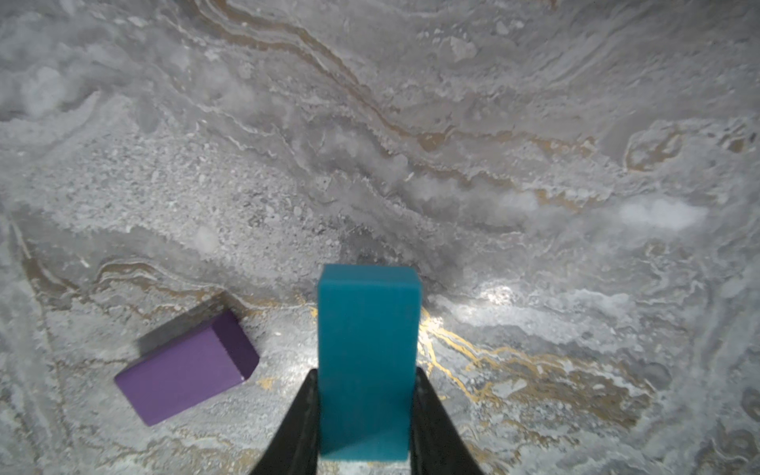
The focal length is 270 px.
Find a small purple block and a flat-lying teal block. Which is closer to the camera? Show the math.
Small purple block: pixel (207, 360), depth ~ 12.3 cm
Flat-lying teal block: pixel (368, 297), depth ~ 7.6 cm
Compare the depths: 7.6 < 12.3
Closer: flat-lying teal block
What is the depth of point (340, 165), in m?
0.118
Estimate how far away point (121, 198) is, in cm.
12.7
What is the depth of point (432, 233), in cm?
12.1
